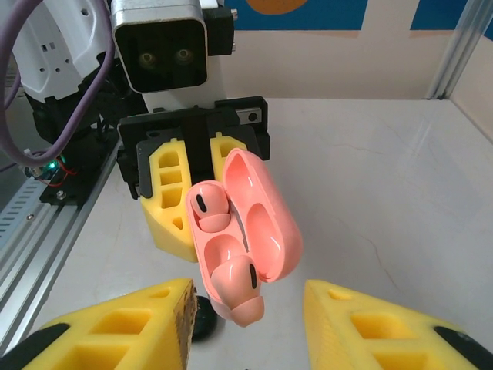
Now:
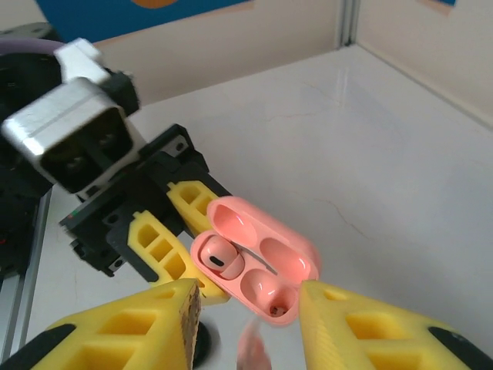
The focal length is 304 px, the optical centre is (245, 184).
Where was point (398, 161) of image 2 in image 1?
[456, 227]
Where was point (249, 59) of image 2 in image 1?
[336, 84]
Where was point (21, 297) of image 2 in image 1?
[73, 224]
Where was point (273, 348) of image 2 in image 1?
[270, 355]
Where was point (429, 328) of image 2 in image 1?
on the gripper
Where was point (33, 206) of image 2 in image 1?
[106, 153]
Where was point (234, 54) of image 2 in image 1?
[323, 75]
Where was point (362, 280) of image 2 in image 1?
hidden
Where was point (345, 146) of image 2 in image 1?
[404, 195]
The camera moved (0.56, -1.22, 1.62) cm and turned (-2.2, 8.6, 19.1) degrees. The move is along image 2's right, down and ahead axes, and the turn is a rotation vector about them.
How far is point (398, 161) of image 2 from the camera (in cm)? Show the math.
Match in image 1: (456, 227)
Lens distortion: small
With the camera's turn undone = (456, 227) rotated by (2.2, -8.6, -19.1) degrees = (395, 154)
Disparity in y = 154 − 161 = -7 px, too small to triangulate
Depth by eye ≈ 45.5 cm
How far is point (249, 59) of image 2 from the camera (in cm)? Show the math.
Match in image 1: (336, 84)
Lens distortion: small
With the camera's turn undone = (336, 84) rotated by (2.2, -8.6, -19.1) degrees = (251, 57)
Disparity in x = 251 − 249 = 2 px, too small to triangulate
Depth by eye ≈ 74.2 cm
